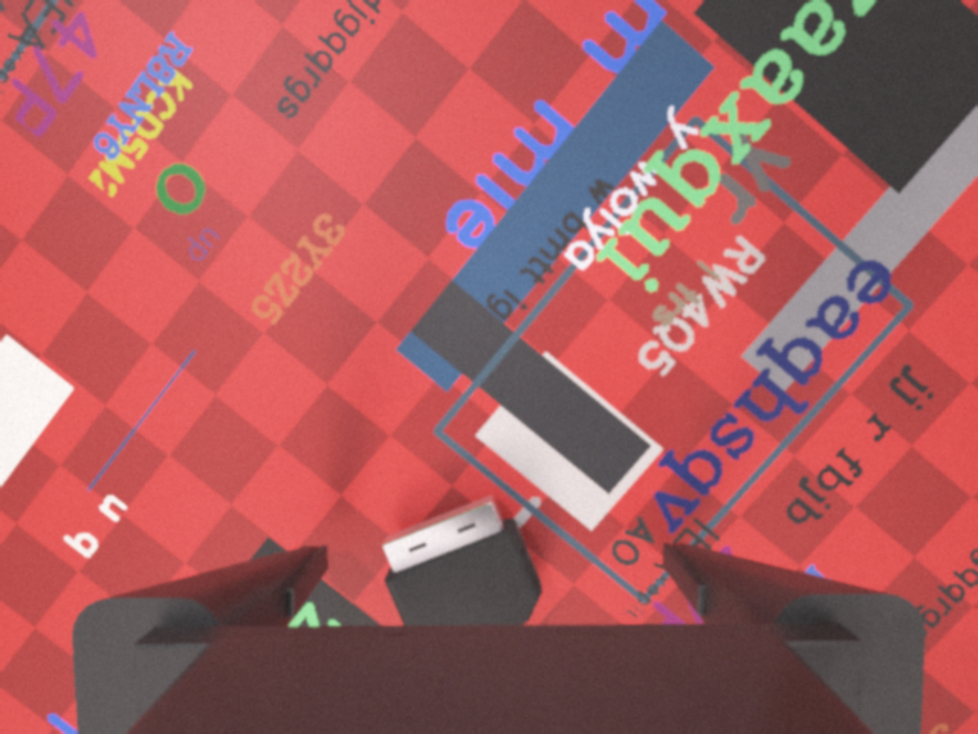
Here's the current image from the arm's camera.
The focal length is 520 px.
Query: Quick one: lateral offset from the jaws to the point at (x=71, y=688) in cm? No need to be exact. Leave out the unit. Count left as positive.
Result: 12
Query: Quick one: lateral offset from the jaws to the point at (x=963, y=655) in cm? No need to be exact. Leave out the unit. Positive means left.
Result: -13
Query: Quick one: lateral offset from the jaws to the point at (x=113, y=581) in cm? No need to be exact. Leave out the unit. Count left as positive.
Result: 11
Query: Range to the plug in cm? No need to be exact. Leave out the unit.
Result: 13
